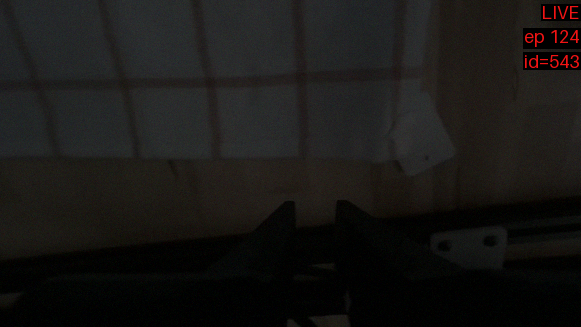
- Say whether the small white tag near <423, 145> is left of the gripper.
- no
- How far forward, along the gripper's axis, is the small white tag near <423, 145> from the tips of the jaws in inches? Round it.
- About 4 inches.
